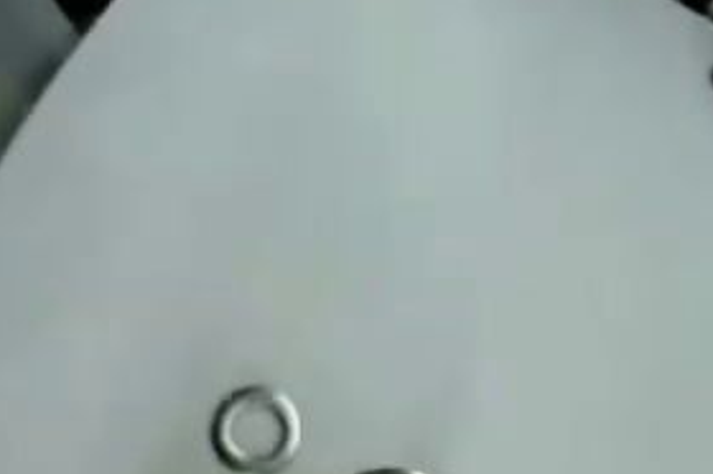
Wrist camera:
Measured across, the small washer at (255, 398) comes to 3.5 centimetres.
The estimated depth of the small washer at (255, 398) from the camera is 20.9 centimetres.
